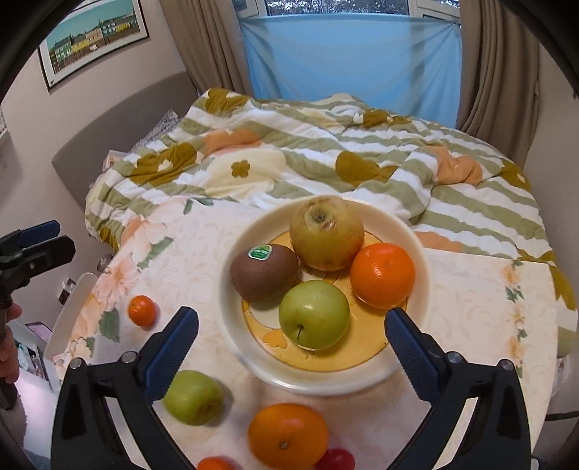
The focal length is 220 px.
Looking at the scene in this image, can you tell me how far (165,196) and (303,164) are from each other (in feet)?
1.715

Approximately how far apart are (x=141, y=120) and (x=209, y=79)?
533 mm

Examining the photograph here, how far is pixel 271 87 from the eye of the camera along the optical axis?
122.7 cm

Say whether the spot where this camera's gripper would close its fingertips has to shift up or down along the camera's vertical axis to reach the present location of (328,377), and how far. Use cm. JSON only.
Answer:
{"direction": "down", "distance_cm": 6.5}

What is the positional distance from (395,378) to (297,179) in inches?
22.72

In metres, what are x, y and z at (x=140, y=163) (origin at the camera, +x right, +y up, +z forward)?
(-0.664, 0.369, 0.770)

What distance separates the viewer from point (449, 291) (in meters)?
0.186

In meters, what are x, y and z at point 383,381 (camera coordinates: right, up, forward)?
(0.079, -0.115, 0.151)

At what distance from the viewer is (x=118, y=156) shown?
794 mm

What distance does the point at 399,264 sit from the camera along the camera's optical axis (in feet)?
0.540

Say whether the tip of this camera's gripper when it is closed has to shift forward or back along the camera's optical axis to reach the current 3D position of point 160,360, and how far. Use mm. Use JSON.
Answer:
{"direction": "back", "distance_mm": 64}

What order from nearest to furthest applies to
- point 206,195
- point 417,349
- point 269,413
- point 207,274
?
point 417,349 < point 269,413 < point 207,274 < point 206,195

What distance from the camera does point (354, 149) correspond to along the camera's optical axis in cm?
70.4

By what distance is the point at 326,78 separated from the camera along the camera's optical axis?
105.4 centimetres

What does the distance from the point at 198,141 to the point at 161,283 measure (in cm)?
77.1

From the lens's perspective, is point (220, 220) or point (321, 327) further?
point (220, 220)

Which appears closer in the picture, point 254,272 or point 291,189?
point 254,272

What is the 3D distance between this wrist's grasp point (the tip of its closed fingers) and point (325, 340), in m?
0.040

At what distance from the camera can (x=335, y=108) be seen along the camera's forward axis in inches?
34.65

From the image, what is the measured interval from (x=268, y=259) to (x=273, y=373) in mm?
94

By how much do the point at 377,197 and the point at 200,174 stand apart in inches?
23.14

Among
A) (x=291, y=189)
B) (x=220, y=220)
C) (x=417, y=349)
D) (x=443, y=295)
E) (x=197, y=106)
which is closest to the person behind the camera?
(x=417, y=349)

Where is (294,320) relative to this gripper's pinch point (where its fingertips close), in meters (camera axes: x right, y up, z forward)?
(0.002, -0.015, 0.020)

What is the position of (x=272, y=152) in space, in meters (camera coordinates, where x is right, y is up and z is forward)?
(-0.056, 0.298, 0.658)

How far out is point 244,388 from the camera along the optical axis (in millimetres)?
166

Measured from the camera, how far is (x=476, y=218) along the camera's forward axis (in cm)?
44.7

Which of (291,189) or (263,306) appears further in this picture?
(291,189)
